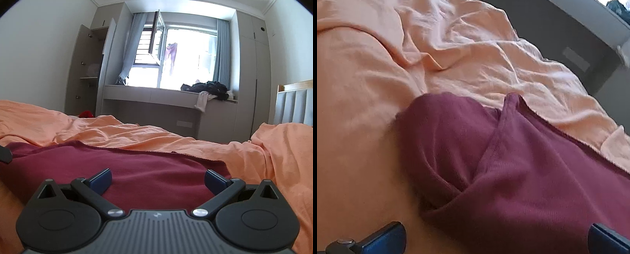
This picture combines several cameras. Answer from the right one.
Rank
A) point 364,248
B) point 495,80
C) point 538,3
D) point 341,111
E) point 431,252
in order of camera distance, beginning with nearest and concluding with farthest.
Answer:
point 364,248, point 431,252, point 341,111, point 495,80, point 538,3

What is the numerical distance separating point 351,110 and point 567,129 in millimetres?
341

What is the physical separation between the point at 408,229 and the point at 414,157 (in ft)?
0.125

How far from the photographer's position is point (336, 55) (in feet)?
0.592

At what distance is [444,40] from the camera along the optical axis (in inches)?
19.10

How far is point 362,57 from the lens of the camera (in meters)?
0.195

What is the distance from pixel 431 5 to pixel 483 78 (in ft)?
0.848

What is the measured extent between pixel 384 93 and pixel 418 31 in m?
0.289

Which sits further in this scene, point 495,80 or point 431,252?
point 495,80

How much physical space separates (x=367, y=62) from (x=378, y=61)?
11 mm

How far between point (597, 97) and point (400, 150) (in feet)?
5.552

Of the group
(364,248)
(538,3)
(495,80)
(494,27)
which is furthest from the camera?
(538,3)

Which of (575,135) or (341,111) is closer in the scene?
(341,111)

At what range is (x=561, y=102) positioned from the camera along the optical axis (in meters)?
0.508

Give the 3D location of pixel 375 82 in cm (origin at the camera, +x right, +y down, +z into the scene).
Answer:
(-6.9, -3.2, 18.8)

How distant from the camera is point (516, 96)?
0.311 meters

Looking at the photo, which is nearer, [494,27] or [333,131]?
[333,131]

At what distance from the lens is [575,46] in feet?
6.544

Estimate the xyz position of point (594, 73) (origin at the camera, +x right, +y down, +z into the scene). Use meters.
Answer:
(0.877, -0.414, 1.902)

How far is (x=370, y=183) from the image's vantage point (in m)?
0.141

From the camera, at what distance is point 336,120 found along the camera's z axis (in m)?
0.151

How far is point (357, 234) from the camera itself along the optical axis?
0.427ft

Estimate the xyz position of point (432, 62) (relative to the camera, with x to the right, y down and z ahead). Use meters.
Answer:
(-0.056, -0.088, 0.372)
